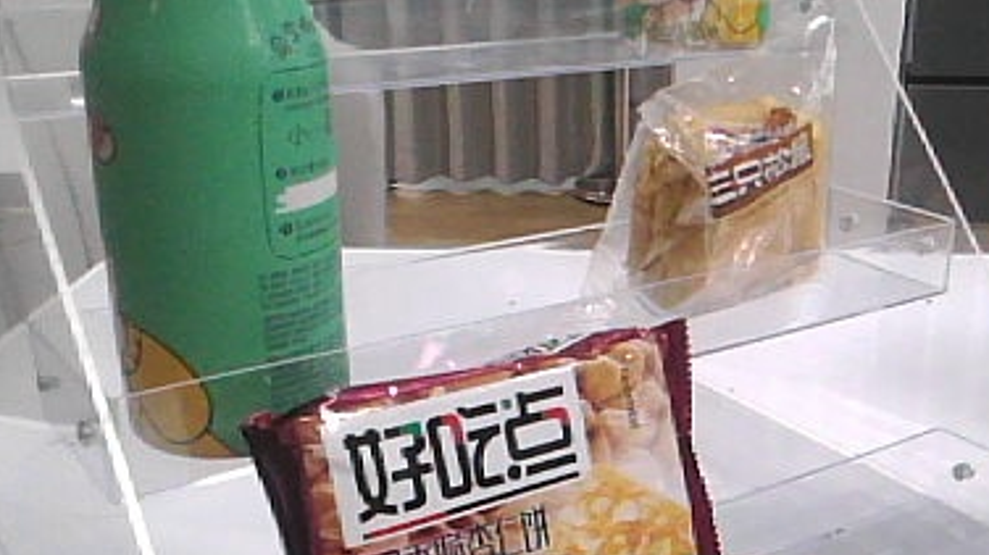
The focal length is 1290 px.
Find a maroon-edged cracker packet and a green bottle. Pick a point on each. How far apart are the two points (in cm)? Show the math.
Maroon-edged cracker packet: pixel (498, 511), depth ≈ 37.0 cm
Green bottle: pixel (211, 132), depth ≈ 34.4 cm
Offset across the image ≈ 12.7 cm
Depth offset = 37.0 − 34.4 = 2.6 cm
Distance = √(offset across the image² + depth offset²) = √(12.7² + 2.6²) = 13.0 cm
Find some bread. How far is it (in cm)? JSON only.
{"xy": [727, 182], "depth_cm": 45.6}
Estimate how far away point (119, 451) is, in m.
0.338
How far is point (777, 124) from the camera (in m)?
0.468
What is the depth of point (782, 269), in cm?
49.0
